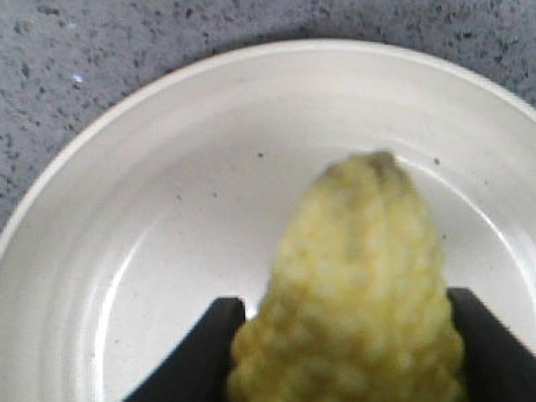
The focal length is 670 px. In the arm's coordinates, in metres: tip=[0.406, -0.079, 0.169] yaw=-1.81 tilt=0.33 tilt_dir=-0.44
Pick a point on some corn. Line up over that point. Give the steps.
Corn: at (348, 399)
Spot straight below the gripper: (342, 336)
Gap right in the picture ≈ -0.002 m
Gap up in the picture ≈ 0.000 m
Picture right, in the arm's axes = (cos(yaw), sin(yaw)) = (cos(-1.81), sin(-1.81)) = (-0.237, -0.972)
Picture up, in the arm's axes = (-sin(yaw), cos(yaw)) = (0.972, -0.237)
Move = gap right · picture right + gap up · picture up = -0.002 · (-0.237, -0.972) + 0.000 · (0.972, -0.237) = (0.000, 0.002) m
New position = tip + move = (0.406, -0.079) + (0.000, 0.002) = (0.406, -0.077) m
Length of the move = √(0.000² + 0.002²) = 0.002 m
Lined up already (within 0.02 m)? 0.002 < 0.02, so yes
